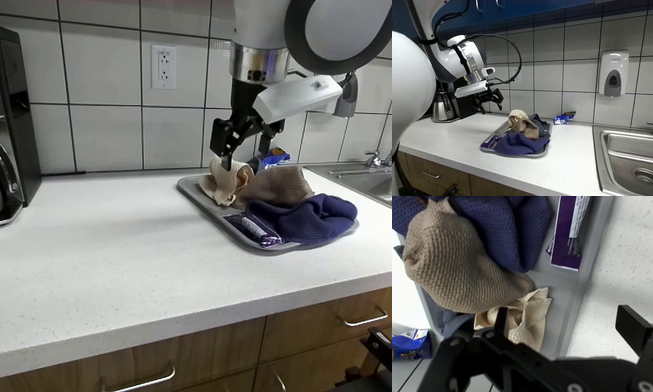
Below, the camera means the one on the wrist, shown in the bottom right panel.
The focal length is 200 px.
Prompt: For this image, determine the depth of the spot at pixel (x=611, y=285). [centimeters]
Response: 30.1 cm.

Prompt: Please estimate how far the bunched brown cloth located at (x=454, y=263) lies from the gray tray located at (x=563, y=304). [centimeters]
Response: 19.2 cm.

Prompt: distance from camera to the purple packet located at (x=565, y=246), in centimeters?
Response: 25.3 cm.

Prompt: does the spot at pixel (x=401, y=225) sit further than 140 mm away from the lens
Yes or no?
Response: Yes.

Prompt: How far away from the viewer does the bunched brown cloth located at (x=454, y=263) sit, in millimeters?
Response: 234 mm.

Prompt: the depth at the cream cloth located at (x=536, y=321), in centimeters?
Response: 36.8 cm.

